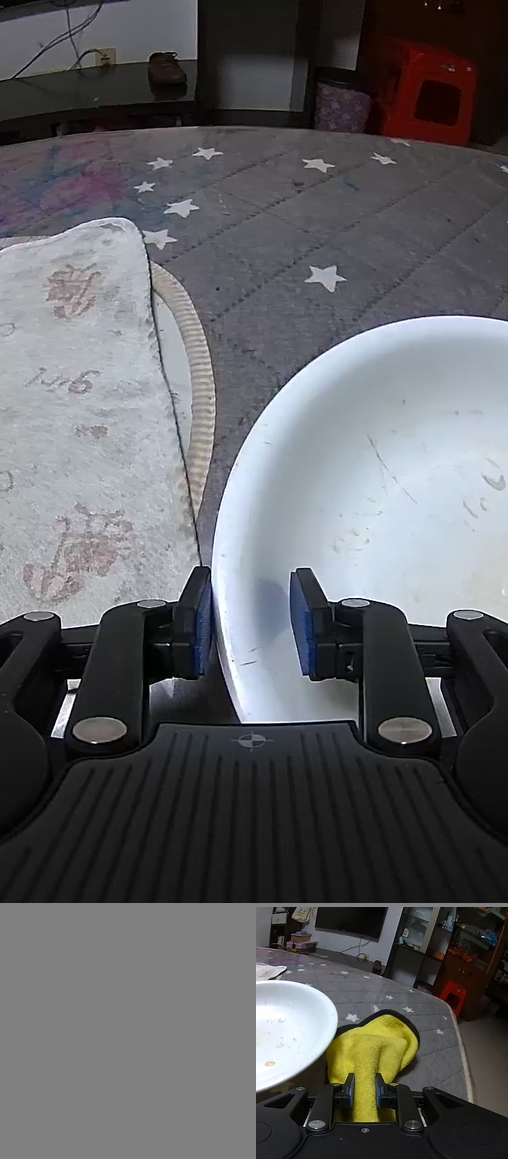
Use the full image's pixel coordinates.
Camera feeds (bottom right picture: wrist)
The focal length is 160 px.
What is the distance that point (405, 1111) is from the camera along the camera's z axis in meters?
0.065

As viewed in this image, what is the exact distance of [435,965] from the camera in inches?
75.96

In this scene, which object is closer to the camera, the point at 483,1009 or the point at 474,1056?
the point at 474,1056

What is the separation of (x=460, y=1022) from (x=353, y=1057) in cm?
233.0

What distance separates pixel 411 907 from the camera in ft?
4.718

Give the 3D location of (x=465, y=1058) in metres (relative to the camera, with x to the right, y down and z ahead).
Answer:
(0.161, 0.048, 0.283)

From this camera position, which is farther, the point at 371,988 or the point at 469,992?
the point at 469,992

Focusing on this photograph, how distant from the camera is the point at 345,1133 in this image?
50 millimetres

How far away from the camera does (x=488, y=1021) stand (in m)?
2.766

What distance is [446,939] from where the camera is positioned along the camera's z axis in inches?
66.95

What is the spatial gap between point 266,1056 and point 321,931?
8.419 feet

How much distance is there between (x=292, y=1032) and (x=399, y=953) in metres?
1.995

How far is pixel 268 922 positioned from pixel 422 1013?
2.772 metres

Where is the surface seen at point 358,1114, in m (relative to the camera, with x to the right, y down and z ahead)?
(-0.016, 0.061, 0.110)

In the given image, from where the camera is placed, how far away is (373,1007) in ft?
1.079

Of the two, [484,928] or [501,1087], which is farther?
[484,928]

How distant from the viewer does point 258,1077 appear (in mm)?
131
